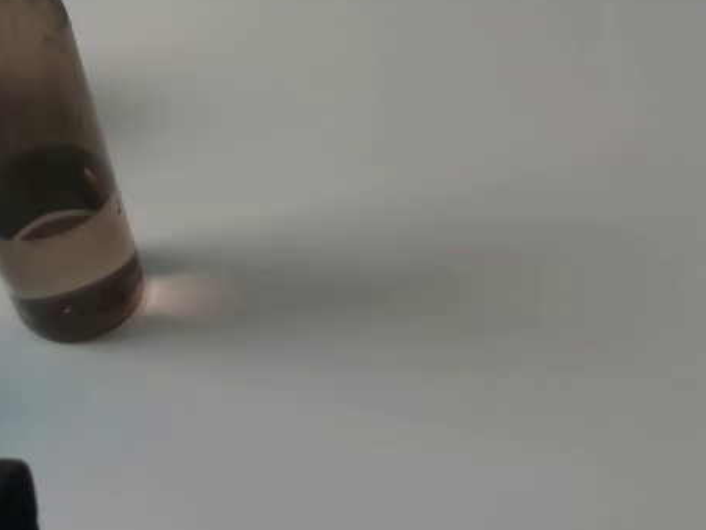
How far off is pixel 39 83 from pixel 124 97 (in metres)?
0.23

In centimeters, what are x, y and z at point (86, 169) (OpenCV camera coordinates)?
(-11.0, -4.0, 39.7)

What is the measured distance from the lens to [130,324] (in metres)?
0.47

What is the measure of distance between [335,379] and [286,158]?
0.15 meters

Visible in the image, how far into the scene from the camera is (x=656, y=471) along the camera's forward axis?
40.8cm

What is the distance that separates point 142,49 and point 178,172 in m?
0.12

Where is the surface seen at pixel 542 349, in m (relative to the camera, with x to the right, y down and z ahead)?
(0.090, 0.040, 0.450)

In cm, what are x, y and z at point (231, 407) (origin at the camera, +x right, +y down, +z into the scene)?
(-5.5, 6.5, 43.6)

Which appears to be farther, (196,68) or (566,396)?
(196,68)

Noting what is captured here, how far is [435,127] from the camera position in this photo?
0.56m

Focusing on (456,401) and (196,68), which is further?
(196,68)

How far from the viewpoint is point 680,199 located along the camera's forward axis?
0.51m

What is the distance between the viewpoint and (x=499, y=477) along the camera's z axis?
0.41m

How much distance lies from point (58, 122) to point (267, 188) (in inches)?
6.59

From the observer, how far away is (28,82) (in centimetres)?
35.5

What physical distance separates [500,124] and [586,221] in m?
0.09

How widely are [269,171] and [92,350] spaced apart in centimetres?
14.3

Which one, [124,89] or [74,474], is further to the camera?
[124,89]

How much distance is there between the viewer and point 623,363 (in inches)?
17.46

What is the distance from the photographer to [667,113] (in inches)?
21.84

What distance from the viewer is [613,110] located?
55.9cm
